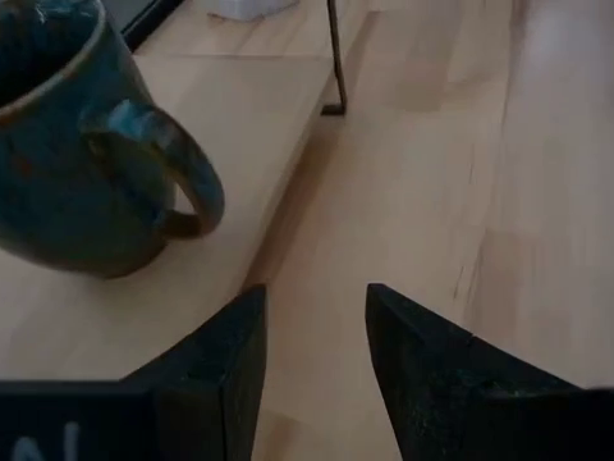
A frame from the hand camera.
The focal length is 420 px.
The distance between the lens and point (291, 261) is 0.264 metres.
As the crow flies, point (214, 191) to point (227, 231) is 0.084 metres.
Between point (227, 231) and point (214, 191), the greater distance from the camera belongs to point (227, 231).
